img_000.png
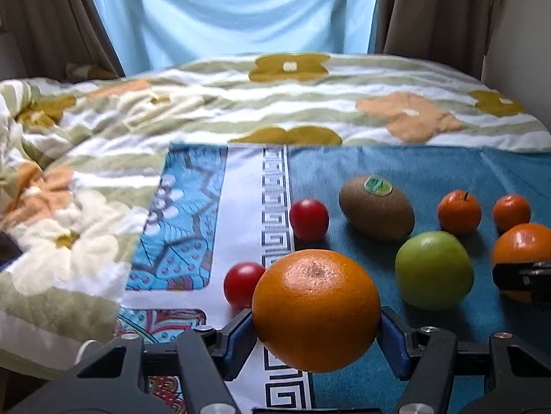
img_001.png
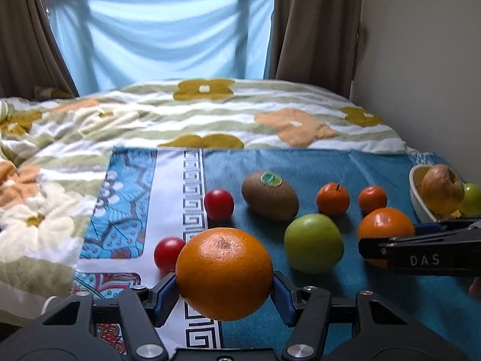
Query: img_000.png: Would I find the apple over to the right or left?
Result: right
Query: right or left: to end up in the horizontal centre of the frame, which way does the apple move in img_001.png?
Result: left
